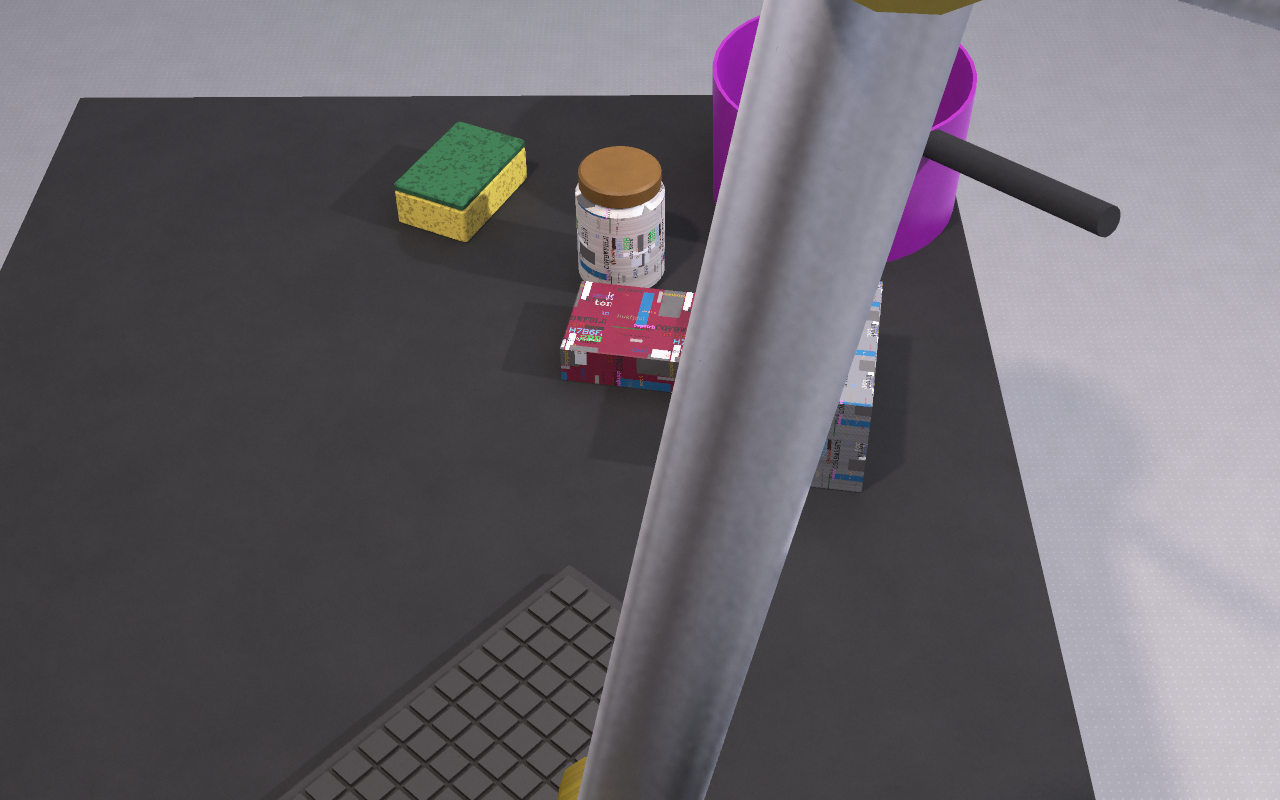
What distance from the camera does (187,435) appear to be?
110.0cm

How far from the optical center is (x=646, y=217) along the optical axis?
1154 mm

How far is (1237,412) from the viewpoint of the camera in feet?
7.38

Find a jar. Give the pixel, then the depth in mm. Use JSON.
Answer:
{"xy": [620, 217], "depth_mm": 1146}

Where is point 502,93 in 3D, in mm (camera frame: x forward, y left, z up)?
(2852, 245, 546)

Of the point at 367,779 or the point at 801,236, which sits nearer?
the point at 801,236

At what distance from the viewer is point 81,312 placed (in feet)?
3.92

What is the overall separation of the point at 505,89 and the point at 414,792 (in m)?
2.13

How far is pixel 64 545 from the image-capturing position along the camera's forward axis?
1028 mm

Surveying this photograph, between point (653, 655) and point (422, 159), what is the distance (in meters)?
0.75

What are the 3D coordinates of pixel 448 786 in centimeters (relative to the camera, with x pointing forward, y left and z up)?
(88.1, 10.5, -21.3)

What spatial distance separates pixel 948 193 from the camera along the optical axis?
1.23 m

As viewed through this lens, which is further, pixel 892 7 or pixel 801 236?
pixel 801 236

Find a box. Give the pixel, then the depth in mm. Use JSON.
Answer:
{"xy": [625, 336], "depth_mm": 1124}

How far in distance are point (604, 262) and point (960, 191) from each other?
5.161ft

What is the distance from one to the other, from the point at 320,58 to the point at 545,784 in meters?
2.29

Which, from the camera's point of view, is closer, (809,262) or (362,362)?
(809,262)

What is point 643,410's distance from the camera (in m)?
1.11

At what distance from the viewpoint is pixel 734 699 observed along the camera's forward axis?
0.63 m
